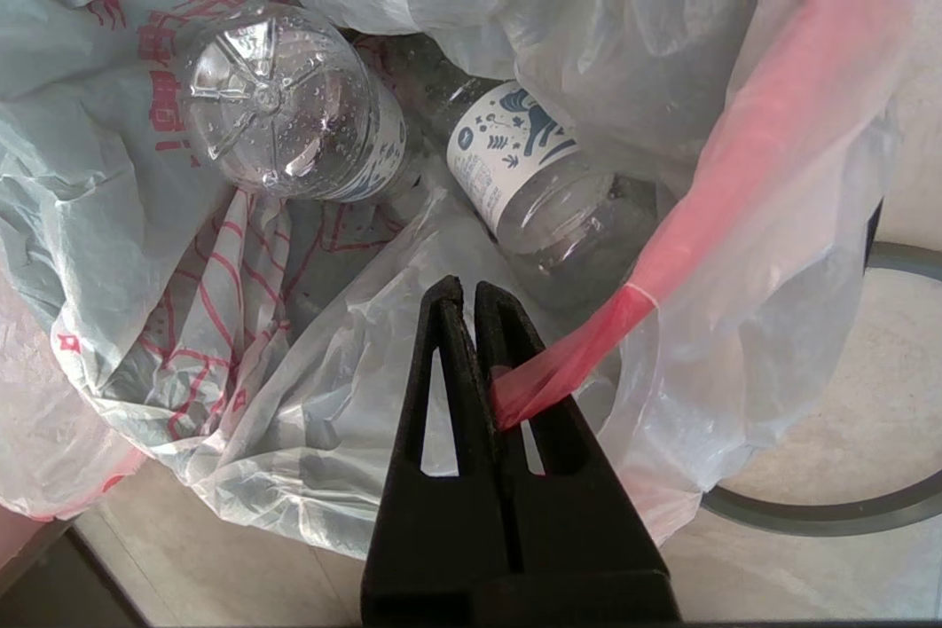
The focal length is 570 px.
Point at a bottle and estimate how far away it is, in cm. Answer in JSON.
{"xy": [293, 113], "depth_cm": 19.0}
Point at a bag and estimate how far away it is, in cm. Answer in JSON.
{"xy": [225, 300], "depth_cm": 21.9}
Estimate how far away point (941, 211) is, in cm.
33.4
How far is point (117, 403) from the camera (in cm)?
19.7
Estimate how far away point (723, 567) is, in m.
0.520
